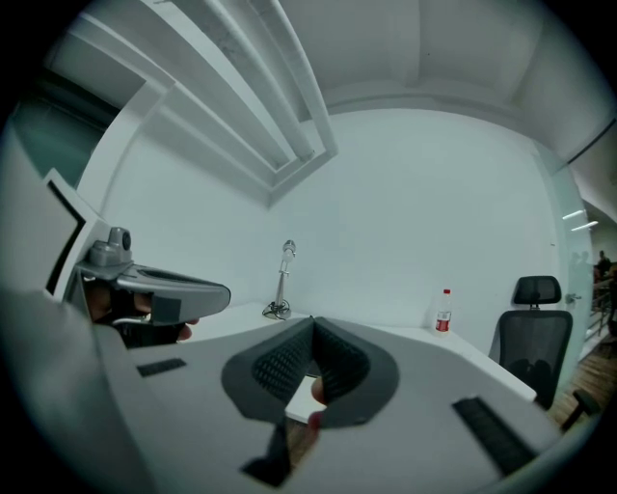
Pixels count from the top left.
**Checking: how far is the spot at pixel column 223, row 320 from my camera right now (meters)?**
The camera is 0.564 meters from the spot at pixel column 223, row 320.

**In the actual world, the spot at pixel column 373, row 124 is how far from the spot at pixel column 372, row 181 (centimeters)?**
Just about 55.4 centimeters.

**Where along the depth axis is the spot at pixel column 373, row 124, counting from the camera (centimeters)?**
Approximately 89.0 centimeters.

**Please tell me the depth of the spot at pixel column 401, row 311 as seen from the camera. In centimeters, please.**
About 65.6 centimeters.

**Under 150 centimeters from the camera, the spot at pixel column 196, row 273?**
yep

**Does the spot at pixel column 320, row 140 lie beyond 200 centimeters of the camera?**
nope

